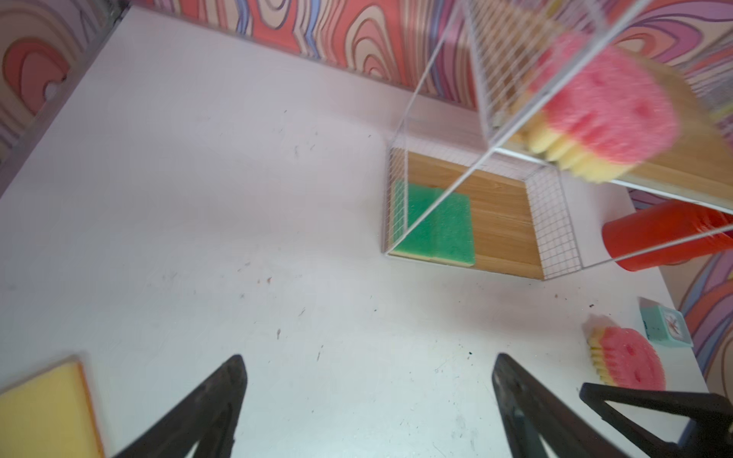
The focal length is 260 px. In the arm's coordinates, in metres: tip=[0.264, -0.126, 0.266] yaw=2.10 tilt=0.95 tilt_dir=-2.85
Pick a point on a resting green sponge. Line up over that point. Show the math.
Resting green sponge: at (441, 241)
Spot straight below the gripper: (304, 360)
Offset right in the image ≈ 0.187 m
Offset up in the image ≈ 0.153 m
Image right, in the arm's axes = (cos(yaw), sin(yaw)) = (cos(2.10), sin(2.10)) = (-0.505, 0.863)
Image up, in the arm's axes = (-sin(yaw), cos(yaw)) = (-0.863, -0.505)
Move = offset right × image right + offset up × image up = 0.187 × (-0.505, 0.863) + 0.153 × (-0.863, -0.505) = (-0.226, 0.084) m
Target = tip + move = (0.264, -0.126) + (-0.226, 0.084) = (0.038, -0.042) m
Length of the move = √((-0.226)² + 0.084²) = 0.241 m
Lined up to begin with (within 0.02 m)? 0.241 ≥ 0.02, so no
